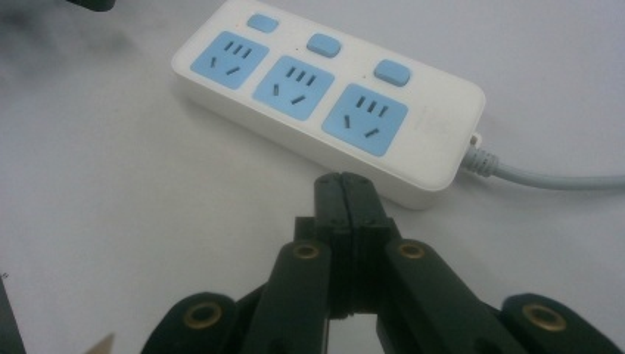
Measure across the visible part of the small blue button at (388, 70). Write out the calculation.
Actual span: about 1.8 cm
Opposite edges: (377, 65), (407, 80)
Apparent span = sqrt((407 - 377)^2 + (80 - 65)^2) = 34 px
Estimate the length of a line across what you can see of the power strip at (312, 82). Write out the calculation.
Actual span: about 16.5 cm
Opposite edges: (200, 27), (462, 156)
Apparent span = sqrt((462 - 200)^2 + (156 - 27)^2) = 292 px
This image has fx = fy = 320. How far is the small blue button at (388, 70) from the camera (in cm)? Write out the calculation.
Depth = focal length * actual span / apparent span = 320 * 1.8 / 34 = 16.9 cm
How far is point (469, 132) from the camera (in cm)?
15.7
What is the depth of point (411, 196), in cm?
15.8
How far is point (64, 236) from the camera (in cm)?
17.1
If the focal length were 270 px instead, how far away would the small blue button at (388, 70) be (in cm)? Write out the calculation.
Depth = focal length * actual span / apparent span = 270 * 1.8 / 34 = 14.3 cm
